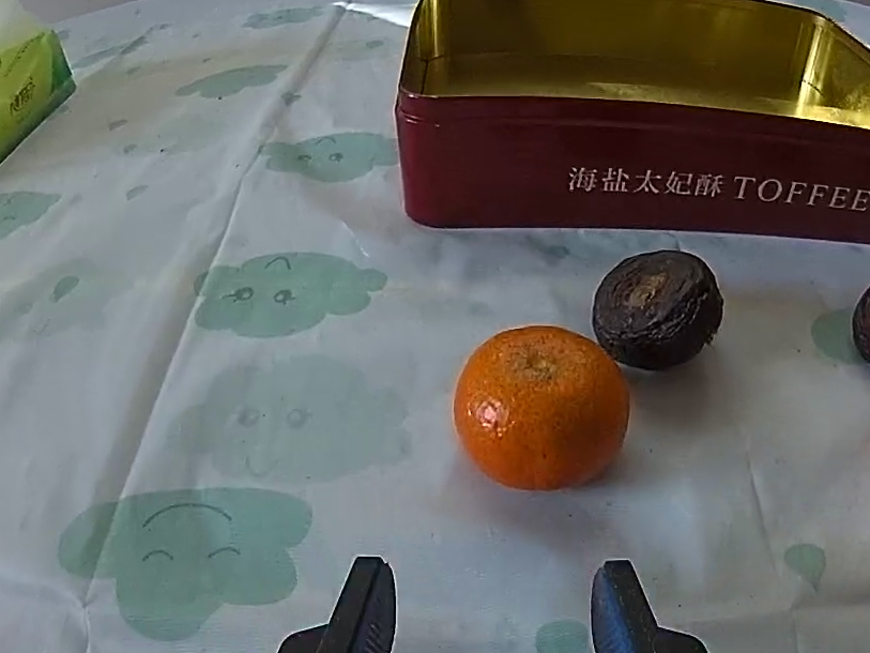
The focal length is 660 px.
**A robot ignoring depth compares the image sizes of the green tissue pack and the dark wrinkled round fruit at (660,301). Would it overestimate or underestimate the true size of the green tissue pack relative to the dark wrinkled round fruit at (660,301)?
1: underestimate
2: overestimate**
1

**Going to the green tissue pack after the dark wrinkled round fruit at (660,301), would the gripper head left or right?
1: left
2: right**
1

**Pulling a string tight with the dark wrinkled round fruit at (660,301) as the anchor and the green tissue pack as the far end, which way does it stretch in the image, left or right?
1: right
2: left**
2

